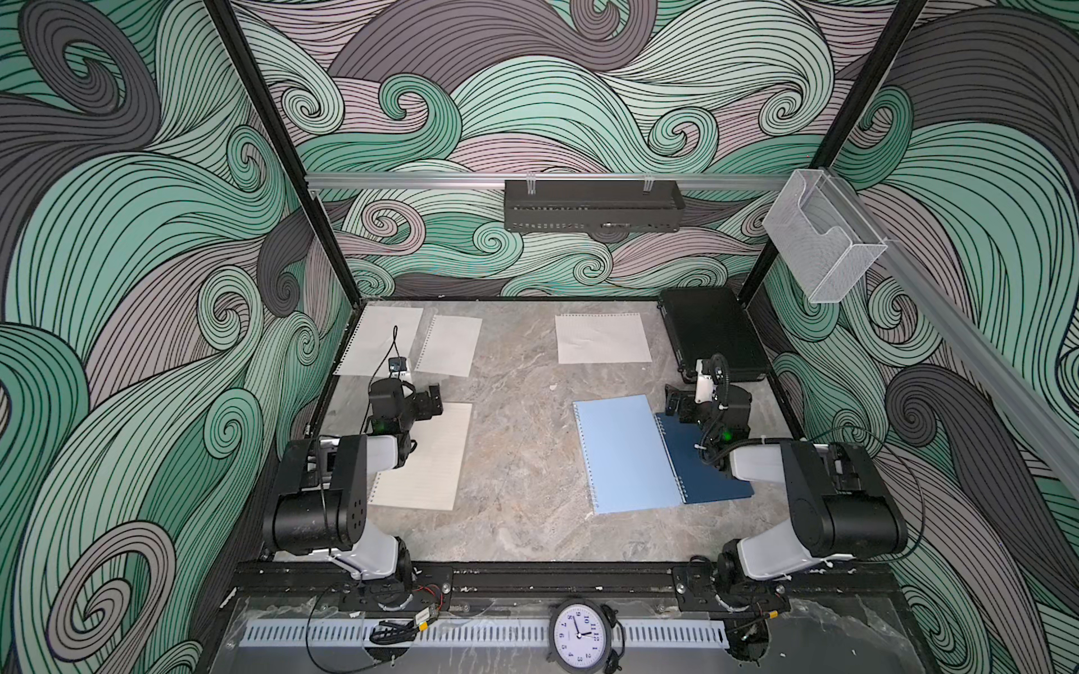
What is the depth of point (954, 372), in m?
0.658
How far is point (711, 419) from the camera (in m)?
0.767
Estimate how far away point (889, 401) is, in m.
0.776
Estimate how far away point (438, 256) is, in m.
1.179
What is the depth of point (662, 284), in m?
1.245
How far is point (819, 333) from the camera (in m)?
0.958
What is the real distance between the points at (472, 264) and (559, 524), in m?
0.728
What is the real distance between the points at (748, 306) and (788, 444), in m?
0.867
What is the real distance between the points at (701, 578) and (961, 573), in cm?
39.0
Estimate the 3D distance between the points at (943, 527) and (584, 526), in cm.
59.8
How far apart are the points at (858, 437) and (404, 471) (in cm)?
96.3
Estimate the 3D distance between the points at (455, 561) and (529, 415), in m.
0.342
